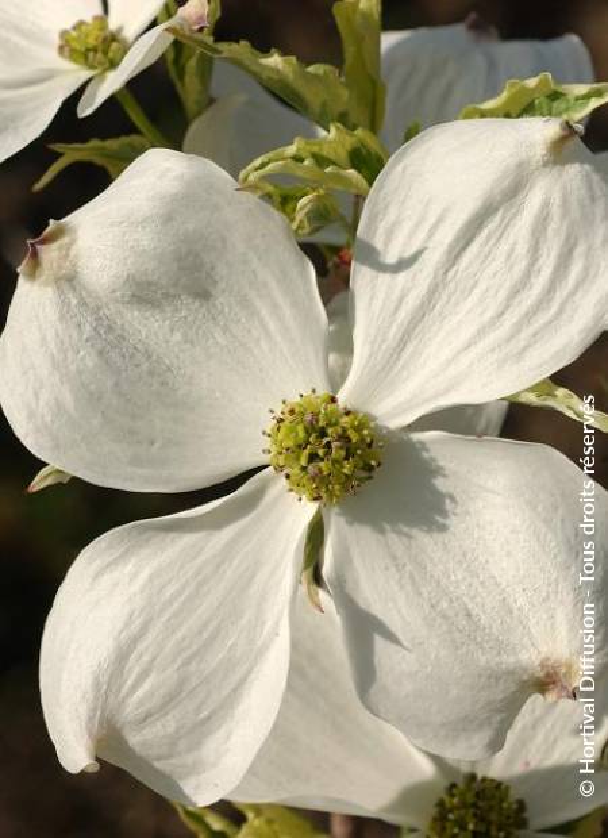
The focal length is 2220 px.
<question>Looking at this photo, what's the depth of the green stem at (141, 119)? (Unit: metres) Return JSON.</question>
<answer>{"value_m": 0.310}</answer>
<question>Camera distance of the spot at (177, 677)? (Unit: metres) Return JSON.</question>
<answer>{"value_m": 0.271}</answer>
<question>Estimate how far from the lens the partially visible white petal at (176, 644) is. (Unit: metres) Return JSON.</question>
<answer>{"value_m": 0.272}</answer>
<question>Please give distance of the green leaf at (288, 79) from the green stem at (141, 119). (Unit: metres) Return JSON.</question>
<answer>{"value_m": 0.029}</answer>
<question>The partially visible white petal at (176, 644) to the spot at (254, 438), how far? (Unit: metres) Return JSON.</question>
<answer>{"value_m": 0.028}</answer>
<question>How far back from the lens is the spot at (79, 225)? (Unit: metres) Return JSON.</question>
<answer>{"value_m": 0.264}</answer>
